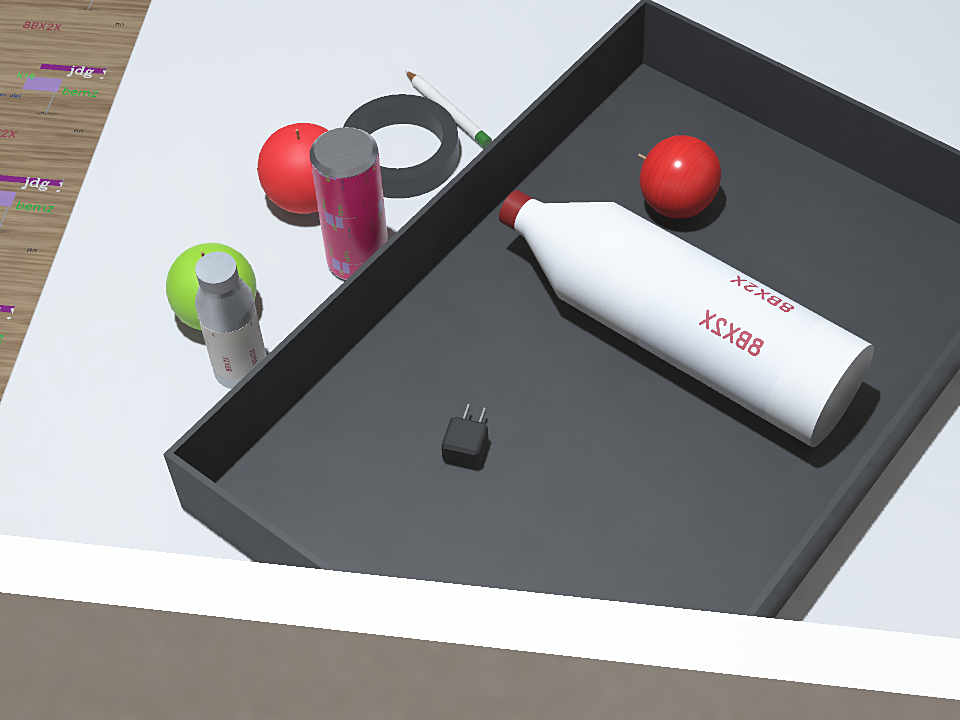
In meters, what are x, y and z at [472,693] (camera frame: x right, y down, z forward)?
(-0.002, 0.108, 0.510)

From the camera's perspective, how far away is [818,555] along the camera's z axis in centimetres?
113.5

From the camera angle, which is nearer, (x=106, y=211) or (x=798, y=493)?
(x=798, y=493)

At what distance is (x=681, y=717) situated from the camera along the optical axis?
1.652 ft

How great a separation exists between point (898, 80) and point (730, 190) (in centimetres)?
21.1

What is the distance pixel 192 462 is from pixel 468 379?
228 mm

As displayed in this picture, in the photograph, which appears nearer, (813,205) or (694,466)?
(694,466)

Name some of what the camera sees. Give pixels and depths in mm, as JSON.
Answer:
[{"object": "bottle", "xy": [227, 319], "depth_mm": 1172}]

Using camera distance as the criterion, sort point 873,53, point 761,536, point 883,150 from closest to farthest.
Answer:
1. point 761,536
2. point 883,150
3. point 873,53

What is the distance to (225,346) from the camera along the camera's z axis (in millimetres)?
1197

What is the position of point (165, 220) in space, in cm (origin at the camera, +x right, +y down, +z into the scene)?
(-26.9, -11.9, 135.0)

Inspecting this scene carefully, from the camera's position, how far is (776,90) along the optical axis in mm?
1356

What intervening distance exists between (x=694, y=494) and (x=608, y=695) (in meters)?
0.688

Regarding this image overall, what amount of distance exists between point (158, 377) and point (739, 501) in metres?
0.465

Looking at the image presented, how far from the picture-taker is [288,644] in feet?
1.635

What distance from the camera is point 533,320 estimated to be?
127.4 cm

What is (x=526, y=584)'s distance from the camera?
1.134m

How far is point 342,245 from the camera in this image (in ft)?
4.150
